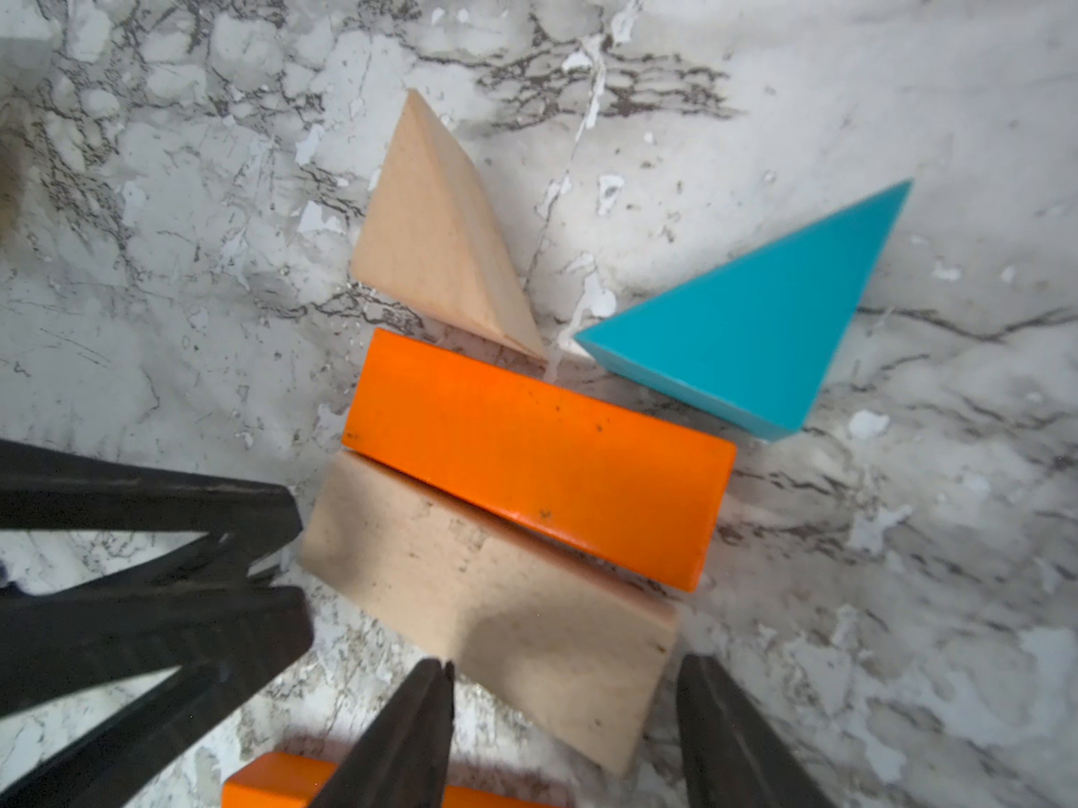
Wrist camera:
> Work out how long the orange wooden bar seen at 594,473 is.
8.3 centimetres
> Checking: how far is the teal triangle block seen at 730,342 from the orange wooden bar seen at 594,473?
3.4 centimetres
